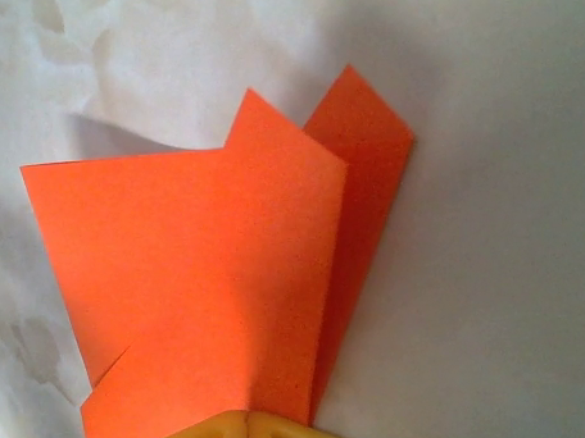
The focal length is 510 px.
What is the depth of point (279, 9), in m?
0.066
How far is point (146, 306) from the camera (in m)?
0.104
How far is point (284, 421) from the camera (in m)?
0.084
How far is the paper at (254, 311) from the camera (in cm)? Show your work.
Real size ≈ 4.6 cm
Endpoints: (216, 149), (279, 413)
Size in pixels = √((279 - 216)² + (413 - 149)²) = 271 px
Distance from the camera = focal length · real size / size in pixels = 510 · 4.6 / 271 = 8.7 cm
